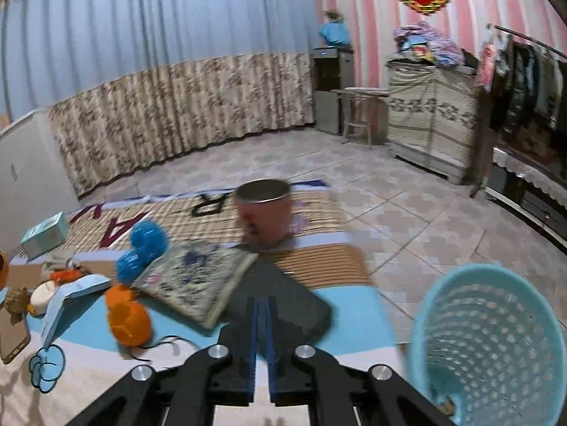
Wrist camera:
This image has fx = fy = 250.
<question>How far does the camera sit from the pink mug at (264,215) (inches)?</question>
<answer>11.6in or so.</answer>
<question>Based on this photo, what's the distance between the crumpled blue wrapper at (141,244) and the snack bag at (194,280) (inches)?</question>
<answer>Somewhere around 4.0in.</answer>
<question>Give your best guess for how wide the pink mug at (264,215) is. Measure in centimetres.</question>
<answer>6.7cm, roughly.</answer>
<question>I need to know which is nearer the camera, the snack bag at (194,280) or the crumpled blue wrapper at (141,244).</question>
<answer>It looks like the snack bag is nearer.</answer>
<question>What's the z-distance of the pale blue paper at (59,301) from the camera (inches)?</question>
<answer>Maybe 9.1in.</answer>
